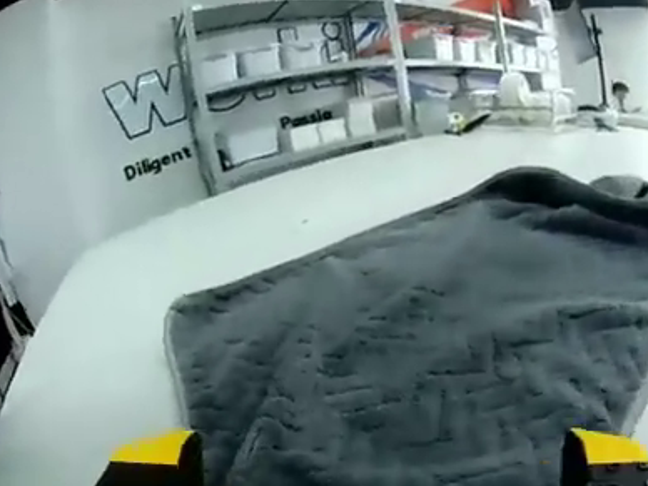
From where the camera is, is the spot at <264, 224> the more distant one compared to the spot at <386, 84>? (yes/no) -> no
From where the camera is, is the spot at <303, 116> the more distant one compared to the spot at <311, 55>? (yes/no) -> yes
From where the camera is, is the spot at <368, 89> the more distant one compared to the spot at <289, 398>? (yes/no) -> yes
How far from the camera would you say the spot at <166, 119> is? -> 2.3 m
how far away is the spot at <311, 55> from the spot at <289, 398> -> 2.6 m
I need the actual distance from the spot at <264, 224> to the spot at <166, 119>, not the on-screen one. -> 2.2 m
